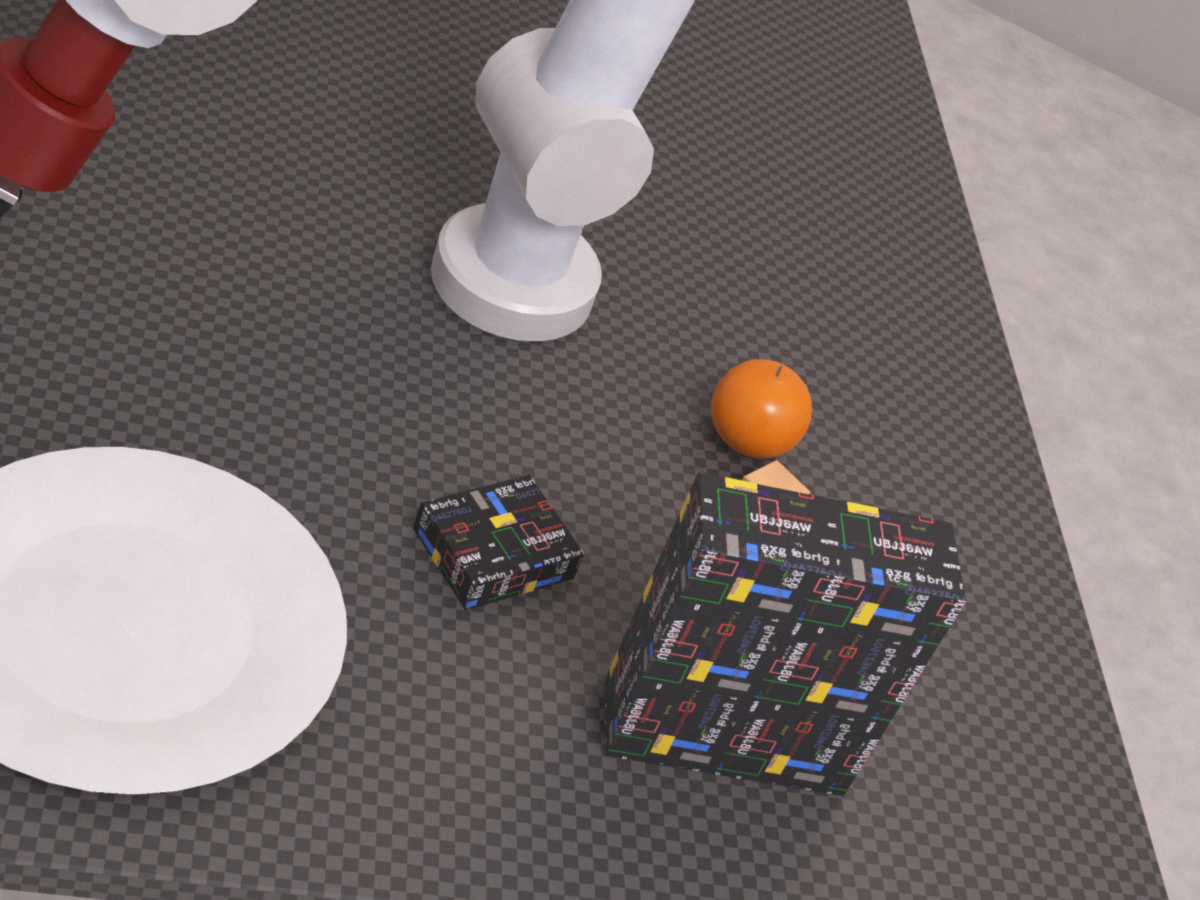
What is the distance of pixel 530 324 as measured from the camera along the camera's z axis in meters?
1.434

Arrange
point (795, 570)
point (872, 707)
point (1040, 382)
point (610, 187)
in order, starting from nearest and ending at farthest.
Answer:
point (795, 570)
point (872, 707)
point (610, 187)
point (1040, 382)

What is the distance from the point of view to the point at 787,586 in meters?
1.088

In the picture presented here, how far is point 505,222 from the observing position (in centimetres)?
141.0

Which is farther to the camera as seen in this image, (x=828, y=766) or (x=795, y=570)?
(x=828, y=766)

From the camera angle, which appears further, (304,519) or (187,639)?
(304,519)

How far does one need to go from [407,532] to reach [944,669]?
1.248ft

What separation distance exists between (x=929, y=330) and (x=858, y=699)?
0.520 metres

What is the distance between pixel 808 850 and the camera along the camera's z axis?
3.911 feet

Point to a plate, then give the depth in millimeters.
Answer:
(155, 621), 1172 millimeters

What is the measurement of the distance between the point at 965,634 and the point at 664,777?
11.04 inches

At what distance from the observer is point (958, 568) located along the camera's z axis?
1.112 metres

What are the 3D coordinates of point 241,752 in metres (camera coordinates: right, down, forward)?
(-0.206, 0.174, 1.112)

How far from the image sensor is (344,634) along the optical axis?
3.906 ft

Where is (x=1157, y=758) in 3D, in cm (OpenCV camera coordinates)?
(72.4, 40.1, 251.6)

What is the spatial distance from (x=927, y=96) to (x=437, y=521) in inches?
32.67

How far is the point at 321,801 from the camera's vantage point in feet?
3.674

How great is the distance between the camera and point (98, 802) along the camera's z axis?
1079 millimetres
